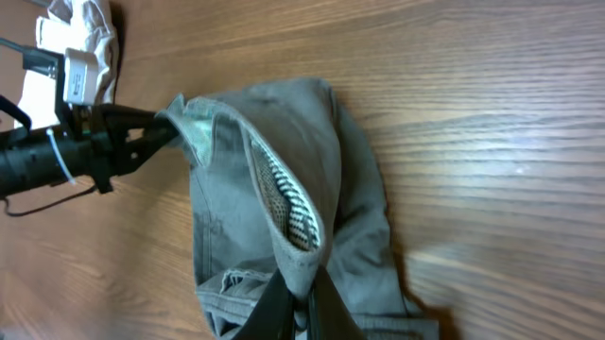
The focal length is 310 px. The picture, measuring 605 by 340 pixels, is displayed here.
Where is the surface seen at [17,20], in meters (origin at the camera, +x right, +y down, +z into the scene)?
(-0.688, -0.362, 0.743)

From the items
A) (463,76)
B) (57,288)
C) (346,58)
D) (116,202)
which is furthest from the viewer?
(57,288)

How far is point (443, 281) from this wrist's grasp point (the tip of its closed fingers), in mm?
203

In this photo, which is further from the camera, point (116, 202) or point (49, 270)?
point (49, 270)

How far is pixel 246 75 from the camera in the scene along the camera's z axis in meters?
0.380

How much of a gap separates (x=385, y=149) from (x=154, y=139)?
25.1 cm

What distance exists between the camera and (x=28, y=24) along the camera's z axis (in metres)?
0.759

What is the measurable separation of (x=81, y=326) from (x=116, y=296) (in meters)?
0.131

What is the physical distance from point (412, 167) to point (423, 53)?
102 millimetres

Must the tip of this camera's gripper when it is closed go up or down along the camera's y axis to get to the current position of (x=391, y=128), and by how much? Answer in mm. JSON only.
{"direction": "up", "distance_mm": 71}

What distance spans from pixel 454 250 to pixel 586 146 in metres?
0.115

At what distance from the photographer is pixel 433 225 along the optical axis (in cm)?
25.6

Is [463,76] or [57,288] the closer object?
[463,76]

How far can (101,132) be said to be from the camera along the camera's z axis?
0.937 feet

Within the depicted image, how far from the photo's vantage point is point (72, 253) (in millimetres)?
586

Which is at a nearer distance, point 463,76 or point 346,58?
point 463,76

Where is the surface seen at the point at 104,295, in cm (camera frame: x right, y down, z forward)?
(-33.1, 21.5, 51.5)

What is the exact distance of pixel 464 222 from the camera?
24.4 centimetres

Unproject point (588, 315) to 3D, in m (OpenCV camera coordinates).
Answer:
(0.192, 0.098, 0.203)

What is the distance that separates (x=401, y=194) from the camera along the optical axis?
0.272m

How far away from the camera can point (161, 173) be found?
0.456 m

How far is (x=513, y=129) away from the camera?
0.232 metres

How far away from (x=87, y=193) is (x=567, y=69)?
26.23 inches

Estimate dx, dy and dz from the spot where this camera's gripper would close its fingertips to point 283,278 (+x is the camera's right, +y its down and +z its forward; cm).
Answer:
(-0.4, -0.6, -1.5)

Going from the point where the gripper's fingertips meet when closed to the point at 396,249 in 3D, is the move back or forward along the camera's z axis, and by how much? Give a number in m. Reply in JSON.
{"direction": "forward", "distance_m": 0.176}

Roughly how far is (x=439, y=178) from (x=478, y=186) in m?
0.030

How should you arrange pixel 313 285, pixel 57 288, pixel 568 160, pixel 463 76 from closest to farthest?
1. pixel 313 285
2. pixel 568 160
3. pixel 463 76
4. pixel 57 288
